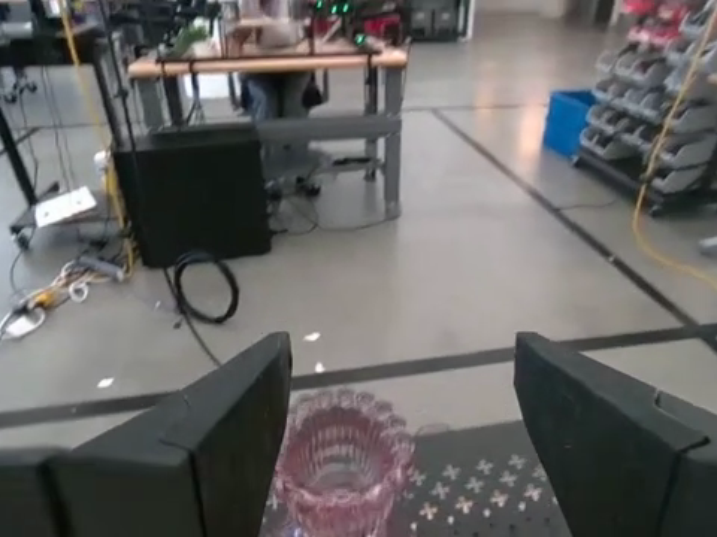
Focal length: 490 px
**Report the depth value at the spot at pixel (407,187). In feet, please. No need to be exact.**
About 10 feet.

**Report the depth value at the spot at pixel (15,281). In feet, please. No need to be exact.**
About 7 feet.

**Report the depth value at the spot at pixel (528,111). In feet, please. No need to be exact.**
About 15 feet.

